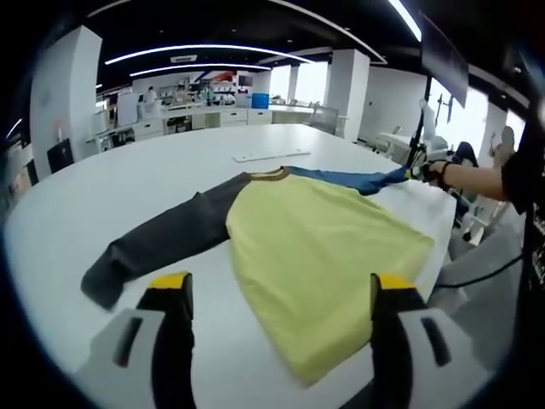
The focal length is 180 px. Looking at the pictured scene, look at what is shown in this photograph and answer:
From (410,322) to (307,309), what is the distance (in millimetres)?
157

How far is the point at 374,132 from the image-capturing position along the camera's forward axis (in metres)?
4.537

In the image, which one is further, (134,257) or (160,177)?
(160,177)

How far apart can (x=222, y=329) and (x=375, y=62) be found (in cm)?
608.0

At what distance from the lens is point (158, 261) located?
209 millimetres

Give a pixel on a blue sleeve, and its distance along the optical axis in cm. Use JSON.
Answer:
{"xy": [350, 178], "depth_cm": 50.2}

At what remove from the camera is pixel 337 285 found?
0.703ft

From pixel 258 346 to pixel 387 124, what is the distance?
553.9cm

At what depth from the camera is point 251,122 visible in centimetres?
238.0

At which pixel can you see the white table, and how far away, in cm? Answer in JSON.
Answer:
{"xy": [170, 161], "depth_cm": 51.3}

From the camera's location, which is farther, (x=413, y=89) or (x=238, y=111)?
(x=413, y=89)

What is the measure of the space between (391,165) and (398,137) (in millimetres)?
2053

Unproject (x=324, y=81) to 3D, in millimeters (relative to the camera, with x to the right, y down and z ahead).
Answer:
(1412, -3733, 4617)

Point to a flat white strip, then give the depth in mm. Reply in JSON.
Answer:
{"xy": [272, 155], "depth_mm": 615}

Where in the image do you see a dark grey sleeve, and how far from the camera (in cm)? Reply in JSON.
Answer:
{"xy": [162, 243], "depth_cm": 23.6}

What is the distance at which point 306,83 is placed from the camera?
203.15 inches

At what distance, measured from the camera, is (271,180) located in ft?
1.429

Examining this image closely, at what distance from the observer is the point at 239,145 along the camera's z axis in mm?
684

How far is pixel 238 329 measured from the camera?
157 mm

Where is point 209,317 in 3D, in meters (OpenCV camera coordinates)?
(-0.081, 0.133, 0.162)
